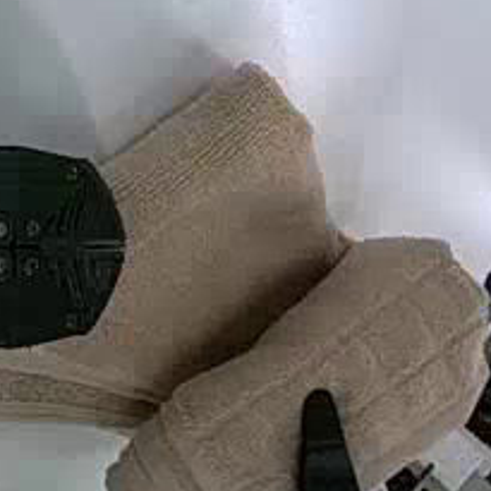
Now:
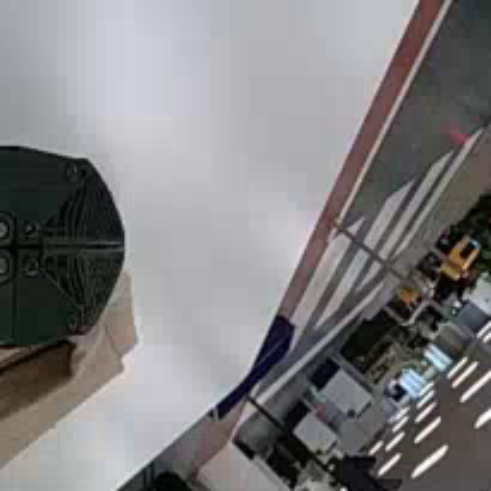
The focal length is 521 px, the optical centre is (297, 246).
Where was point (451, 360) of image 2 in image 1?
out of view
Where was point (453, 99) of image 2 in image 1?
out of view
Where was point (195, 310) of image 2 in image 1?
[426, 205]
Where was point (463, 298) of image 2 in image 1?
out of view
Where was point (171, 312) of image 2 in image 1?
[400, 203]
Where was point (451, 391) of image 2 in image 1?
out of view
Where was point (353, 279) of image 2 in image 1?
out of view
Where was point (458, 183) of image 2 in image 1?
out of view
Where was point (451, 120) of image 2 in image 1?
out of view
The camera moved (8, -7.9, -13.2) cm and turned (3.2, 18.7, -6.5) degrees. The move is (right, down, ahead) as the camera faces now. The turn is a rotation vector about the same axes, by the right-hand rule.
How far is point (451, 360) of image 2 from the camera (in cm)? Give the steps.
In image 1: out of view, so can't triangulate
Depth: about 959.4 cm
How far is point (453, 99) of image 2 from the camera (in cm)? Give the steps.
In image 1: out of view, so can't triangulate
Depth: about 418.8 cm
